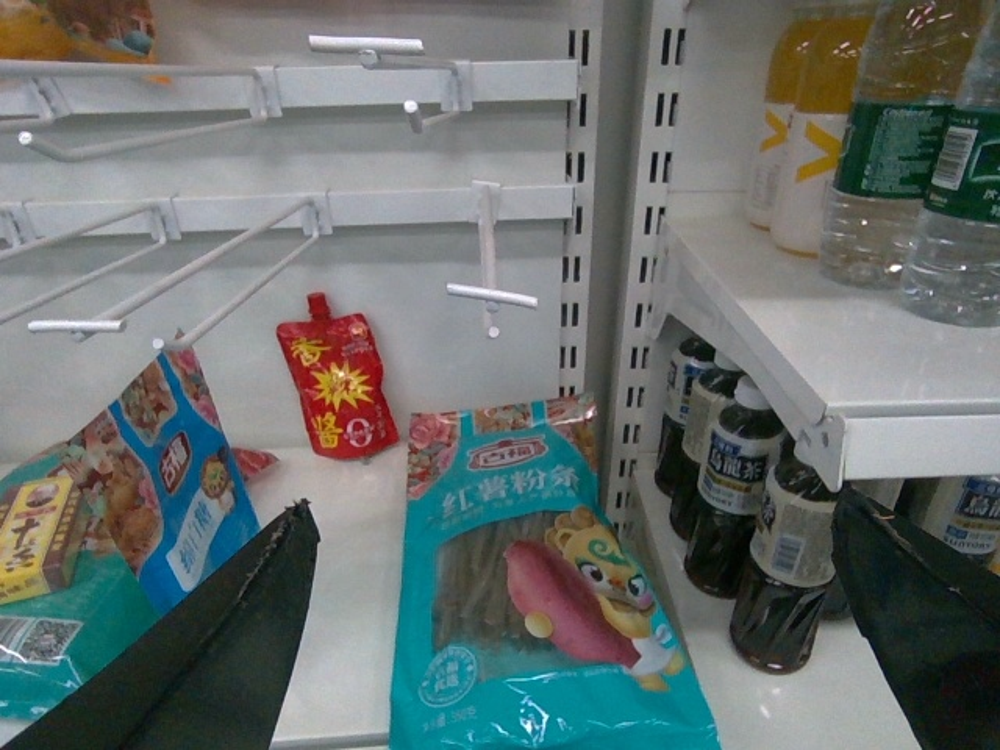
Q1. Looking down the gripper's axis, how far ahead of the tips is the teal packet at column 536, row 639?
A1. About 198 mm, forward only.

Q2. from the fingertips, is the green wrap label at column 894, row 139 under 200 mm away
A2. no

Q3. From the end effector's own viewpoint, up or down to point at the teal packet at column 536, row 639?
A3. It has to go down to point at the teal packet at column 536, row 639.

